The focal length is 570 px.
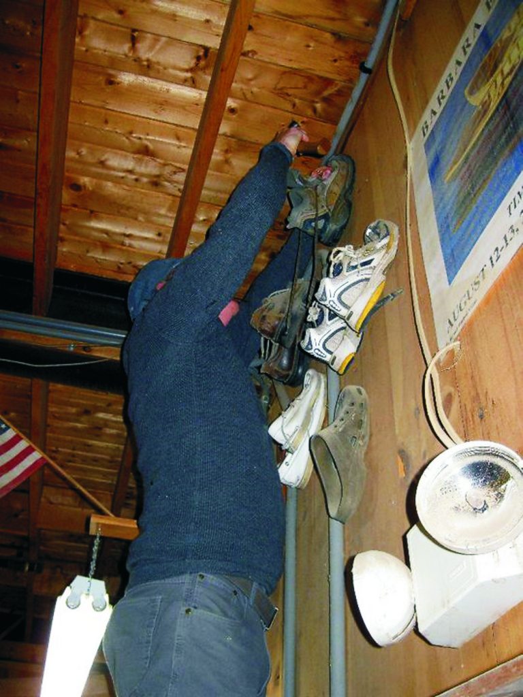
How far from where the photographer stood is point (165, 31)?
2277 mm

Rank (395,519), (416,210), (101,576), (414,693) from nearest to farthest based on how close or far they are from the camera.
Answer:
(414,693), (395,519), (416,210), (101,576)

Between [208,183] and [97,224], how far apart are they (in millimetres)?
650

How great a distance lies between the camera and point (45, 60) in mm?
2076

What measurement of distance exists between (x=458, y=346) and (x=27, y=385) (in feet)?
10.6

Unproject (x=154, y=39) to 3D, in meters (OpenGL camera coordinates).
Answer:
(-0.43, 1.26, -2.30)

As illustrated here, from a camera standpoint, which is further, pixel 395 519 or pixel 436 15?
pixel 436 15

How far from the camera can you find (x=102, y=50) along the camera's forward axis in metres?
2.32

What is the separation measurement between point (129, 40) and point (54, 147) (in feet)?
1.74

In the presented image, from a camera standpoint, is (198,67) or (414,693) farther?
(198,67)

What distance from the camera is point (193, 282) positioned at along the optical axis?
152cm

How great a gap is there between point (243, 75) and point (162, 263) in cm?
95

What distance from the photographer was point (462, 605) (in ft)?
2.74

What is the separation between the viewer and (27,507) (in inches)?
187

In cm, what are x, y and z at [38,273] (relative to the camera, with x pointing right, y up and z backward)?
(-115, 39, -293)

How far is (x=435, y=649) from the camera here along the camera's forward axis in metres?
1.03

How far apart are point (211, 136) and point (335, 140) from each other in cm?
56

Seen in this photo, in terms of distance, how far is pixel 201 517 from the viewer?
1331 millimetres

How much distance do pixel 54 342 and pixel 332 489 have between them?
224 cm

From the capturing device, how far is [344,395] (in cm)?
159

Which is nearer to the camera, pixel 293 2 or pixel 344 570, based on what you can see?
pixel 344 570

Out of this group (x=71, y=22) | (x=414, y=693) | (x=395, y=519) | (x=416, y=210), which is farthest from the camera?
(x=71, y=22)

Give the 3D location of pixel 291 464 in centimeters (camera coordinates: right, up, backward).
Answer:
(10, -38, -187)
